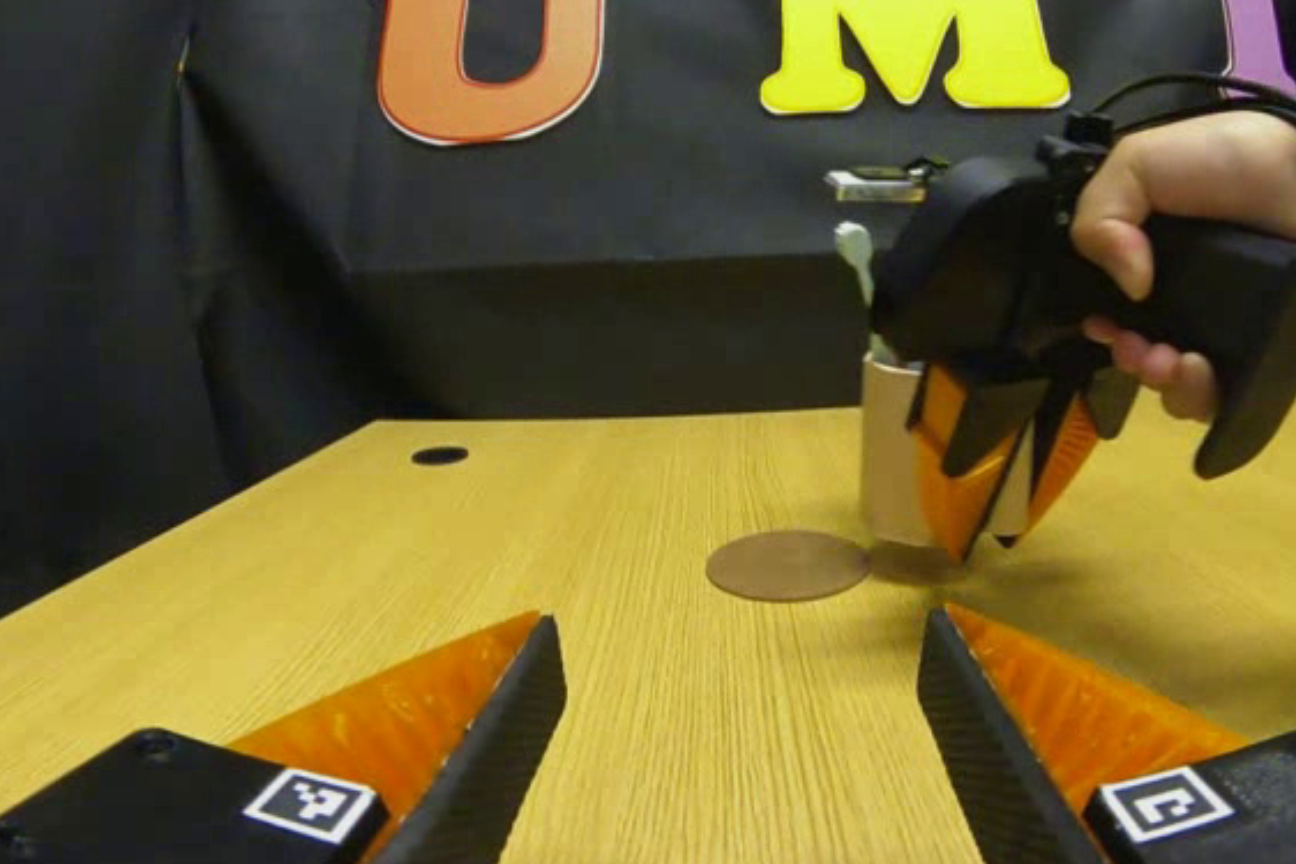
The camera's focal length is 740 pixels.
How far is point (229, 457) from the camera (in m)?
0.646
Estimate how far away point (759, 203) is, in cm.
72.1
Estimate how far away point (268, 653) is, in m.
0.263
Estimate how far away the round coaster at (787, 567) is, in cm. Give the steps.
Physical span ≈ 8.9 cm
Edges: (706, 565), (868, 565)
Apparent span = 868 − 706 = 162 px
Distance from the camera = focal length × physical span / apparent span = 740 × 8.9 / 162 = 40.7 cm
